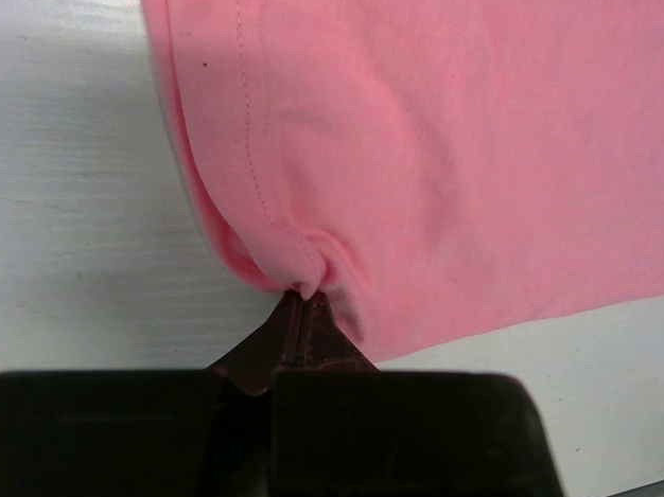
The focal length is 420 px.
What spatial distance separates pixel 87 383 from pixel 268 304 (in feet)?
0.376

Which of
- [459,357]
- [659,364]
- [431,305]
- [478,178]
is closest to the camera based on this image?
[478,178]

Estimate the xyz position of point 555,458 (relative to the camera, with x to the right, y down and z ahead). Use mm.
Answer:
(145, 137, 269)

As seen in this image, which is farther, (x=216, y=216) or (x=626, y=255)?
(x=626, y=255)

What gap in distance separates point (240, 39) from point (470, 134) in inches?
3.16

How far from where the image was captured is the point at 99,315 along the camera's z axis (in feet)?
0.423

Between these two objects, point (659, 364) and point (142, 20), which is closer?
point (142, 20)

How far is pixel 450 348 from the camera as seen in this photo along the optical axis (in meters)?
0.190

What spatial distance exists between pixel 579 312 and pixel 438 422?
21.1cm

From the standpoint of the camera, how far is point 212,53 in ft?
0.353

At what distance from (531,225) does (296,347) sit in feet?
0.403

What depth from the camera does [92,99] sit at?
105 millimetres

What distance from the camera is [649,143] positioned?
0.561ft

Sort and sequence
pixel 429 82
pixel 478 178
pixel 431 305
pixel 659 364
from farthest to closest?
pixel 659 364
pixel 431 305
pixel 478 178
pixel 429 82

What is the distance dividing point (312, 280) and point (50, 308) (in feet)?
0.268

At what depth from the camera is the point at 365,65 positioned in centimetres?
12.1

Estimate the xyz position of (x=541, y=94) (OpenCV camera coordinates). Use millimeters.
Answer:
(72, -53, 145)

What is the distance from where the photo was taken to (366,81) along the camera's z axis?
0.403ft

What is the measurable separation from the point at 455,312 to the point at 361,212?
69 mm

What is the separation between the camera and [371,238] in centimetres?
14.9

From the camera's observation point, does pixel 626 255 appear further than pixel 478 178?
Yes

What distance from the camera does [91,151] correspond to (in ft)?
0.359

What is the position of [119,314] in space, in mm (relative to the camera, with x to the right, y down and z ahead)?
(-68, 21, 131)
